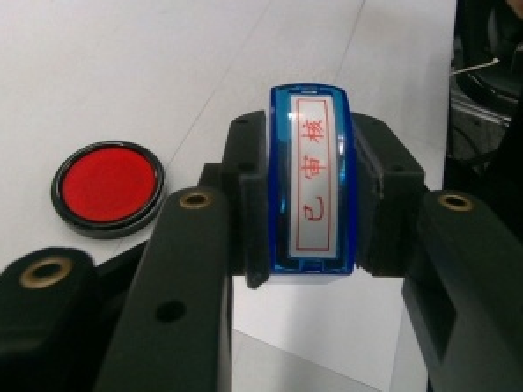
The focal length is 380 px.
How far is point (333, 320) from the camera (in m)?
0.23
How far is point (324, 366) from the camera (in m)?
0.22
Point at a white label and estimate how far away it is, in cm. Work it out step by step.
Location: (312, 229)
Edge pixels: (313, 255), (315, 97)
Size in the image = √((315 − 313)² + (255 − 97)²) = 158 px
Physical size ≈ 4.4 cm
Depth = focal length × physical size / size in the image = 380 × 4.4 / 158 = 10.6 cm
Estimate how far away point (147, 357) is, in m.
0.05
